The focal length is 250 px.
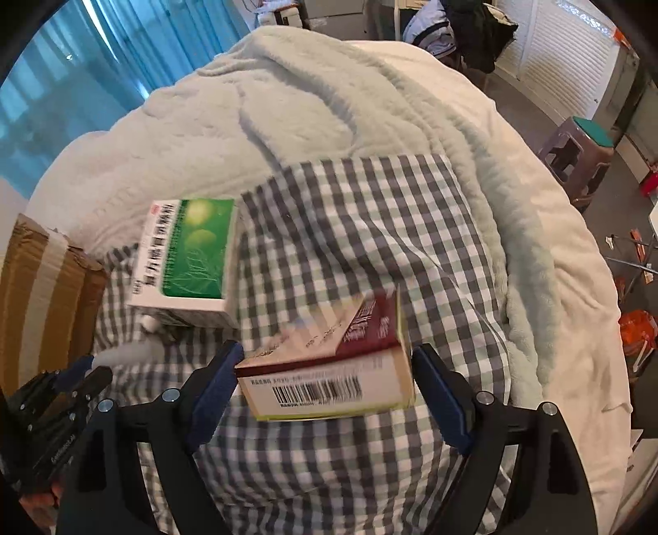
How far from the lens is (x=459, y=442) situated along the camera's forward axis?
0.061 m

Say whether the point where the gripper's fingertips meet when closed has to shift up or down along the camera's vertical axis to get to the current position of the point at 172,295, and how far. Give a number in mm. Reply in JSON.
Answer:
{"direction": "up", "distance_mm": 24}

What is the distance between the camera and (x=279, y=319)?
0.693ft

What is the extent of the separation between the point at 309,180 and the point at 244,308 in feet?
0.417

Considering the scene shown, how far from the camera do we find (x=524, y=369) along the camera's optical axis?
0.151m

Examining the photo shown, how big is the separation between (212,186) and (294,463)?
28.5cm

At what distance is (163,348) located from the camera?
0.686 ft

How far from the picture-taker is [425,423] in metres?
0.149

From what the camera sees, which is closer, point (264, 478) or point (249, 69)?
point (264, 478)

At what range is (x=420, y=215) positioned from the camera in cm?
21.3

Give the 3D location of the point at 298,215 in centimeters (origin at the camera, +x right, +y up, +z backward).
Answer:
(-2.6, 5.4, -21.9)

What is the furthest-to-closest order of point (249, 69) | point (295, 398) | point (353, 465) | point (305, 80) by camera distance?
point (249, 69) > point (305, 80) > point (353, 465) > point (295, 398)

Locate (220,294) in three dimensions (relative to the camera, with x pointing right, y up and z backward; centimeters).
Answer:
(-6.9, -1.2, -15.3)

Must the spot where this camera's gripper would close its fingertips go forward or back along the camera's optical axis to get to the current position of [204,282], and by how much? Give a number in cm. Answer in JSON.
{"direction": "forward", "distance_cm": 2.5}

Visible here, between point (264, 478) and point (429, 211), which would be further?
point (429, 211)

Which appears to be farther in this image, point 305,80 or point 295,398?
point 305,80

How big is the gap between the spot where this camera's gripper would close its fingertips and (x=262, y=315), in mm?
104

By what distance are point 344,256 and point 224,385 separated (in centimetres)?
14.1

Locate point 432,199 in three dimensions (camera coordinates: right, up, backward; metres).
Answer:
(0.097, 0.071, -0.213)

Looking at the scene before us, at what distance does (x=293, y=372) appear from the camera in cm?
9.1

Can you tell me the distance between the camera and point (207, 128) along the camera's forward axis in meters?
0.311

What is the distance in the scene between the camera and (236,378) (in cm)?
9.6

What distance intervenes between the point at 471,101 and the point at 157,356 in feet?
2.037

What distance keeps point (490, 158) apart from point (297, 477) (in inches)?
14.63

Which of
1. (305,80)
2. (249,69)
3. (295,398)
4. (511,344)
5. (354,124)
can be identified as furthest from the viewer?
(249,69)

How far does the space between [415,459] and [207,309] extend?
0.180 metres

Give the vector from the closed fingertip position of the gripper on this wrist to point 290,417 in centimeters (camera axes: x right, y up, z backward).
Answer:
(-1.6, -2.2, 3.6)
